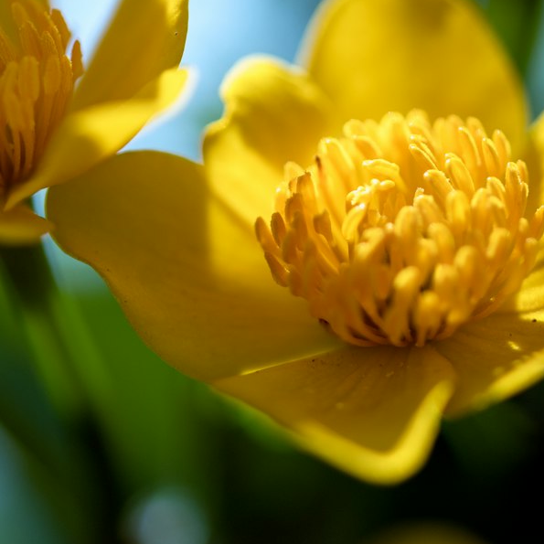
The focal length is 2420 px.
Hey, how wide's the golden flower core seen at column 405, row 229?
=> 0.6 inches
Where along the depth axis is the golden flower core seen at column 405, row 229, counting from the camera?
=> 5.6 inches
